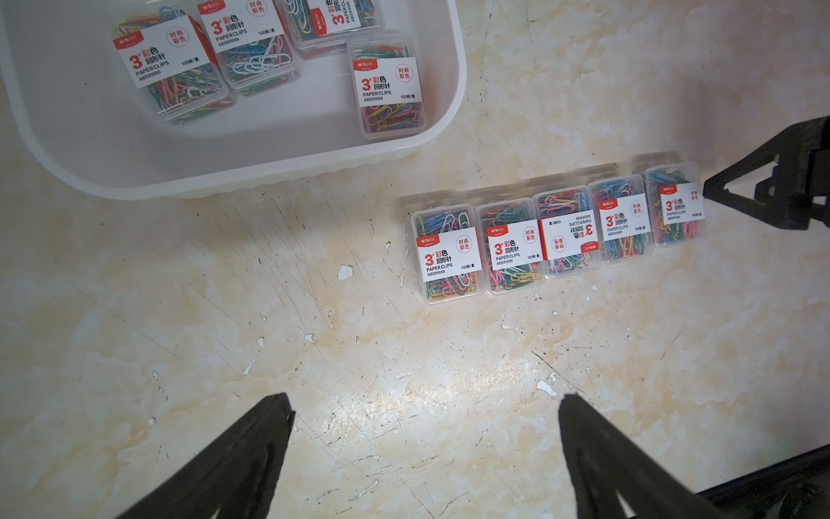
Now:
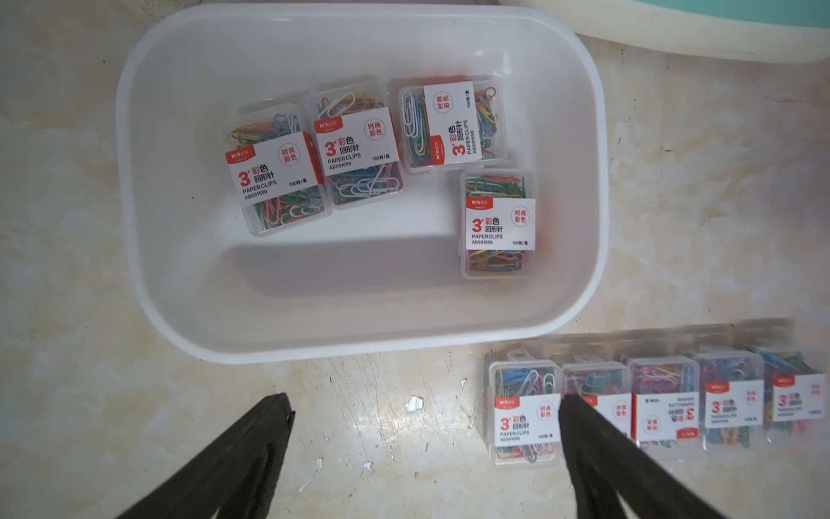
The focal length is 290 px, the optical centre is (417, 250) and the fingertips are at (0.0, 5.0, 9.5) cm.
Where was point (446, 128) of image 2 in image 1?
[323, 1]
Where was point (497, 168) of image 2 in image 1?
[380, 39]
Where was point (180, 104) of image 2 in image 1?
out of view
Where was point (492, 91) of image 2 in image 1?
out of view
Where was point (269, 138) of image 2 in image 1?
[156, 24]
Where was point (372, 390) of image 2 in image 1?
[302, 265]
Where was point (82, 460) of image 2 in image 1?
[8, 380]
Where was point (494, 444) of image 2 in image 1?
[423, 280]
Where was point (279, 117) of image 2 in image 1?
[164, 9]
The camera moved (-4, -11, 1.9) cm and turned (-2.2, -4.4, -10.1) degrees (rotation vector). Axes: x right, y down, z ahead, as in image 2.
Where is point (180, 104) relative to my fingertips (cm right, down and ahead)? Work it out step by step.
In image 1: out of view, so can't triangulate
Estimated depth: about 15.6 cm
Right of the camera: about -12.8 cm
Down from the camera: about -7.4 cm
From the fingertips = (right, down, depth) - fingertips = (-12.8, -7.4, 15.6) - (0.0, 5.0, 9.5) = (-12.8, -12.4, 6.1) cm
Between the fingers? no
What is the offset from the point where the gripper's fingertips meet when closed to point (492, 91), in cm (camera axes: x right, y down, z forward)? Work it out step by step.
In image 1: out of view, so can't triangulate
Estimated depth: about 18.9 cm
Right of the camera: about 4.9 cm
Down from the camera: about -9.7 cm
From the fingertips = (right, down, depth) - fingertips = (4.9, -9.7, 18.9) - (0.0, 5.0, 9.5) = (4.9, -14.7, 9.4) cm
Between the fingers? no
